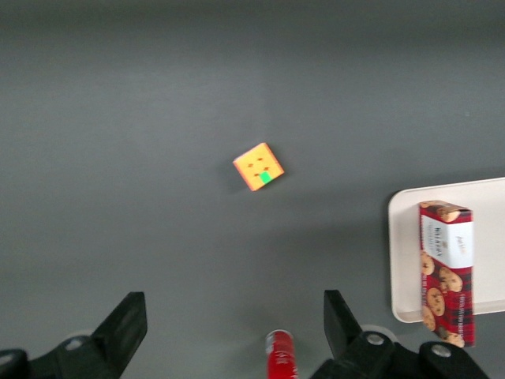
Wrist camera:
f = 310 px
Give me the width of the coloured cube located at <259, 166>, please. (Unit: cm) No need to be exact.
6
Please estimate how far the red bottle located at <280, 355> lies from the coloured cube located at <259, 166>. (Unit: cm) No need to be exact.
32
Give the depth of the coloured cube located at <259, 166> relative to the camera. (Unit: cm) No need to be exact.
47
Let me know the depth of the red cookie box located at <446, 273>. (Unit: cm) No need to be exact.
50
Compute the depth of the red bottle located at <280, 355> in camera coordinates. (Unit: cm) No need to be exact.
51
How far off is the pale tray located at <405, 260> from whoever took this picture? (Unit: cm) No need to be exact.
57
